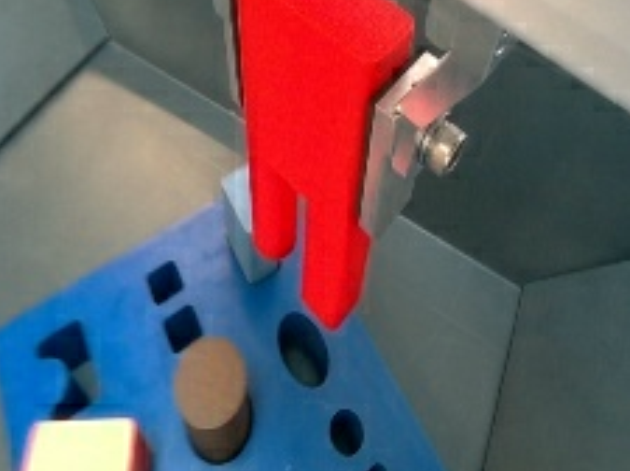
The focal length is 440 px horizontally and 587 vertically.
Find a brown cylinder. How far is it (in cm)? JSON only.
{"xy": [211, 377], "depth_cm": 24.4}
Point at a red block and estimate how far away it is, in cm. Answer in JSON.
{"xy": [317, 46], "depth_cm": 11.0}
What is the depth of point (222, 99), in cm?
46.8
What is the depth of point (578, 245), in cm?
34.9
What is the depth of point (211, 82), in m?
0.465
